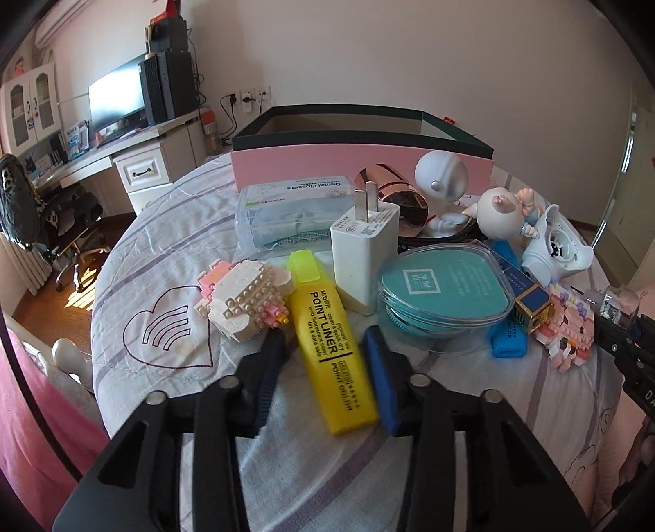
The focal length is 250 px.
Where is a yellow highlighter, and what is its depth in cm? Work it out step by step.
Position in the image: (326, 339)
Opposite edges: (301, 348), (352, 331)
Span in the image = sqrt((352 - 301)^2 + (348 - 331)^2) = 54 px
Actual span ≈ 2.4 cm
Distance = focal length * actual span / span in the image = 250 * 2.4 / 54 = 11.1 cm
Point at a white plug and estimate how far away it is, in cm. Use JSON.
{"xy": [364, 235], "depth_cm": 10.7}
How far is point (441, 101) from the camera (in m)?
1.118
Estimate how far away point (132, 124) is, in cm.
102.4
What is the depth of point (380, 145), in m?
0.216
